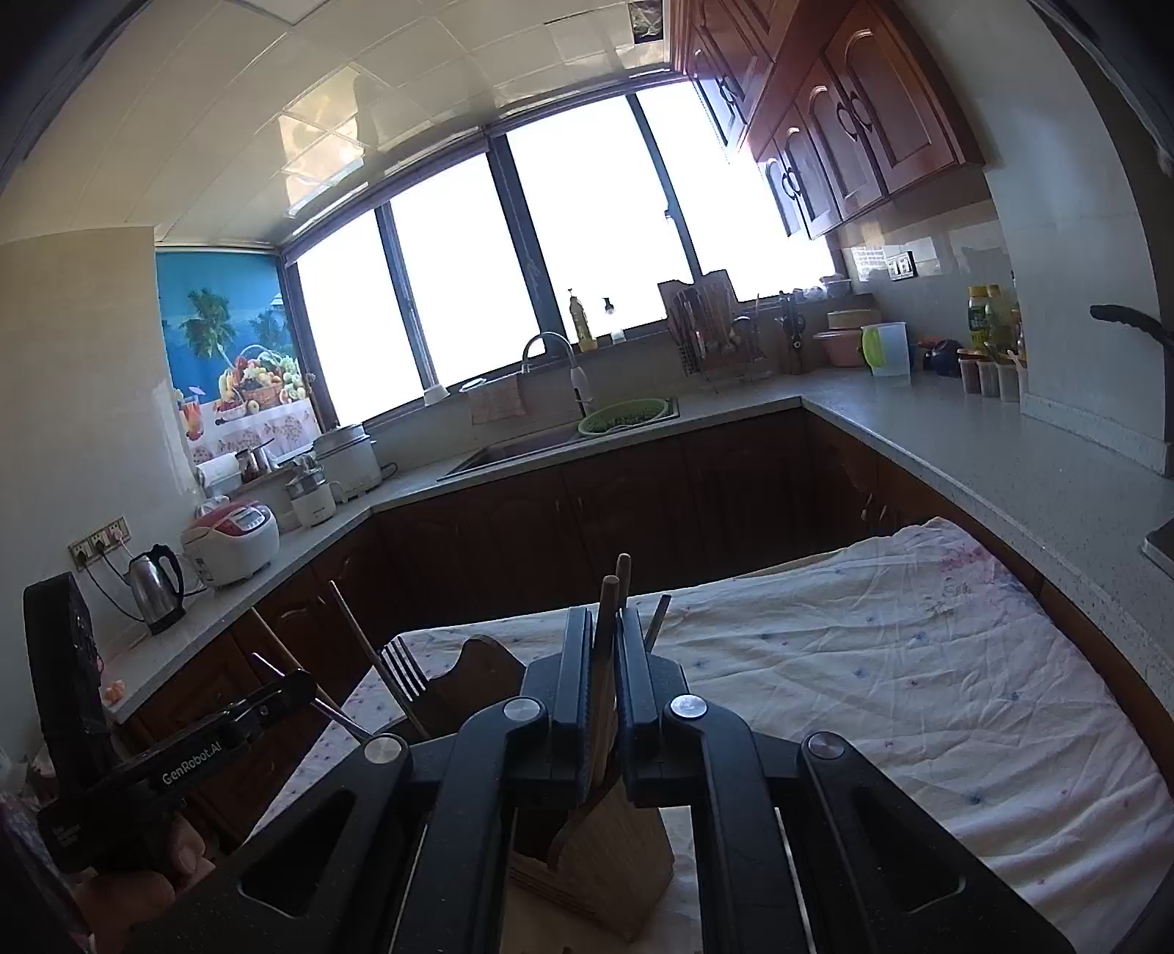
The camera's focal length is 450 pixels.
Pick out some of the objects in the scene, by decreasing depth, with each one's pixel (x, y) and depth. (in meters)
1. white rice cooker: [345, 456], 1.680 m
2. green plastic basket: [621, 416], 1.445 m
3. pink bowl: [842, 347], 1.302 m
4. white rice cooker: [230, 542], 0.932 m
5. knife block: [608, 861], 0.154 m

